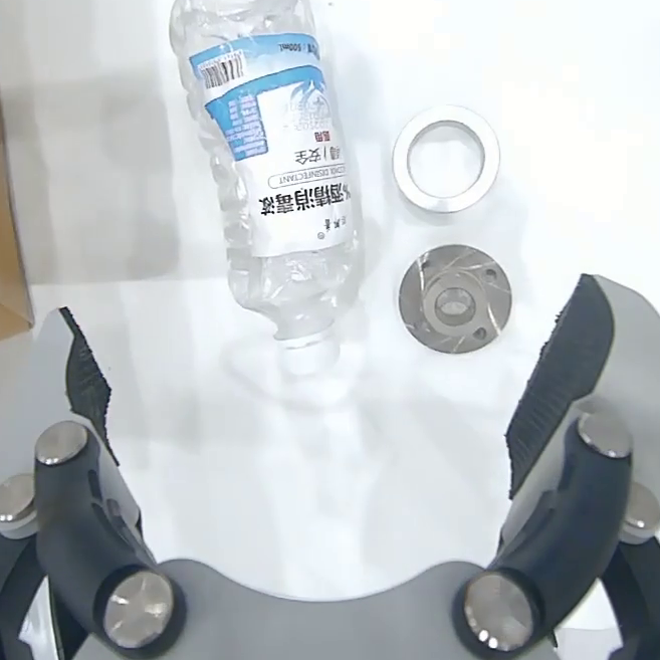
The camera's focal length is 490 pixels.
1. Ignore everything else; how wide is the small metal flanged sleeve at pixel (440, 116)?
51 mm.
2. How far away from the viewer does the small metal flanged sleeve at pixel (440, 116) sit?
234 mm.
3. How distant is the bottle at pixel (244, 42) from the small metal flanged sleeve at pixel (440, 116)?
97 mm.
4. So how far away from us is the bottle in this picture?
201 mm.
